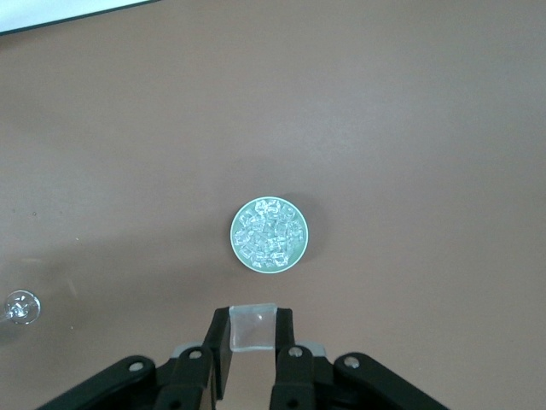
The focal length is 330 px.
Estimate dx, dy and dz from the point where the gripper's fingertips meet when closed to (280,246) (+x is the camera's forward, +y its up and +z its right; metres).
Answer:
(0.426, -0.012, 0.020)

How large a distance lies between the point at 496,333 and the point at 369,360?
68.2 cm

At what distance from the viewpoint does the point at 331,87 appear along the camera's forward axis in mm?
592

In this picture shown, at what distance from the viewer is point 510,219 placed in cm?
60.8

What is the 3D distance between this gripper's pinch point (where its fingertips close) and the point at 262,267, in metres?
0.426

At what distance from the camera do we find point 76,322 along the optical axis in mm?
648

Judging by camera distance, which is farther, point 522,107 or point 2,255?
point 2,255

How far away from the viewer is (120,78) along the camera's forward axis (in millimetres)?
598

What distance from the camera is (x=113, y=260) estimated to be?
633mm

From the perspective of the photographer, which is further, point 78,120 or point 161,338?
point 161,338

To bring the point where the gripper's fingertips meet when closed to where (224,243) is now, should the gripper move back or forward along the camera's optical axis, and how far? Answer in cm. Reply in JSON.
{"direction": "forward", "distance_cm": 46.1}

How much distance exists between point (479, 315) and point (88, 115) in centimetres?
83.1

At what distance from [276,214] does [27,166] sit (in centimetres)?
48.1

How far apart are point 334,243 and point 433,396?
0.370 meters

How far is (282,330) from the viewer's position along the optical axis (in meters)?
0.136

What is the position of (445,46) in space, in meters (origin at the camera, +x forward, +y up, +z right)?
(0.580, 0.283, 0.303)

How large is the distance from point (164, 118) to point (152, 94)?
0.157 ft

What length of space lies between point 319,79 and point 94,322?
634mm

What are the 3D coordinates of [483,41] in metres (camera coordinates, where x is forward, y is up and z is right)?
(0.578, 0.291, 0.368)

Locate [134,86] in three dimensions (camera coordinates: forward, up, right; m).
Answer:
(0.599, 0.218, -0.257)

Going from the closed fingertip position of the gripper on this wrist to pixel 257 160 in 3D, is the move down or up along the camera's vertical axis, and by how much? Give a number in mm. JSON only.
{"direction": "up", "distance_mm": 145}

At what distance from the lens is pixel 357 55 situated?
585 millimetres

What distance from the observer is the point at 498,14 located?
573 mm

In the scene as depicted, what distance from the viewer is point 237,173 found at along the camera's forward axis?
0.611 metres

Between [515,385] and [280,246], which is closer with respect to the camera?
[280,246]
